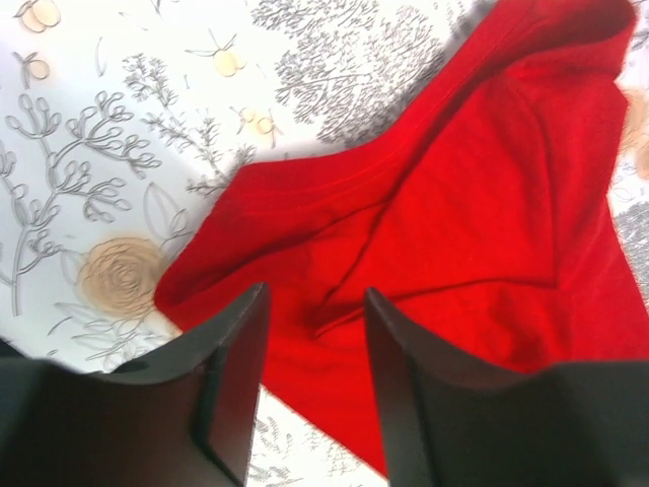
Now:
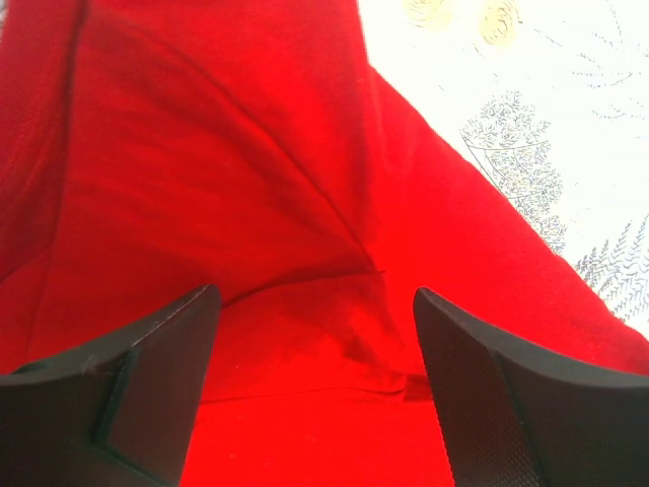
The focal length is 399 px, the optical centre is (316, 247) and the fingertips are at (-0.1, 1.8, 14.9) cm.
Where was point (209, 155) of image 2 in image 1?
[505, 178]
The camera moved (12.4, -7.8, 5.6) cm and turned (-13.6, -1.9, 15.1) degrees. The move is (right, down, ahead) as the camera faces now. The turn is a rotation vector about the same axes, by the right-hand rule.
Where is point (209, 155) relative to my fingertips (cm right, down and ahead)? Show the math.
Match in image 1: (505, 178)
Lens distortion: small
With the camera's turn undone = (505, 178) rotated by (13.6, 1.9, -15.1) degrees = (499, 17)
Parallax in x = 499 - 209 = 290 px
Pixels from centre = 499 - 316 = 183 px
Depth = (focal length × move right - pixels from centre × move ahead) / parallax = (399 × 12.4 - 183 × 5.6) / 290 = (4947.6 - 1024.8) / 290 = 3922.8 / 290 = 13.5 cm
Right of the camera = (x - centre x) × depth / focal length = (209 - 316) × 13.5 / 399 = -3.6 cm
Down from the camera = (y - centre y) × depth / focal length = (155 - 247) × 13.5 / 399 = -3.1 cm
From the fingertips = (right, down, depth) - fingertips = (-3.6, -3.1, 13.5) - (-0.1, 1.8, 14.9) = (-3.5, -4.9, -1.4) cm
Between the fingers? no
